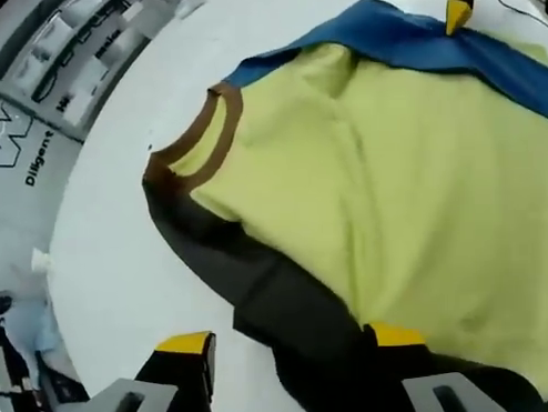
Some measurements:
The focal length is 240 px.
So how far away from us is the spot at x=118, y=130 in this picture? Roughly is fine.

About 40 centimeters

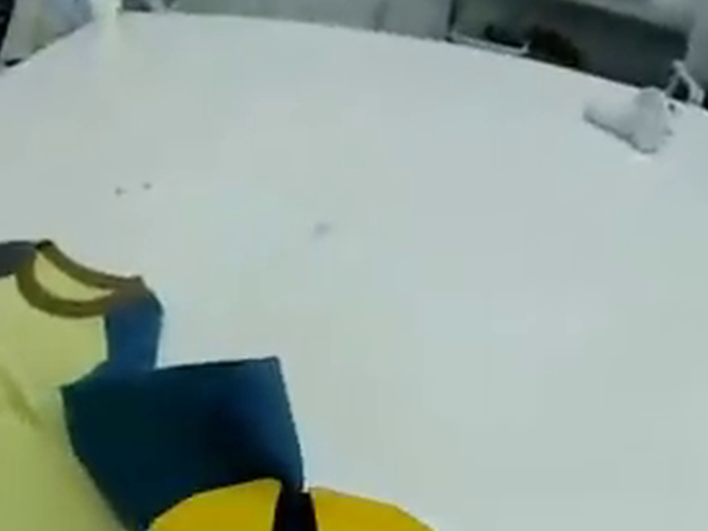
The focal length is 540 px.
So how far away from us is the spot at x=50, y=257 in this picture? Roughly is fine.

About 46 centimeters

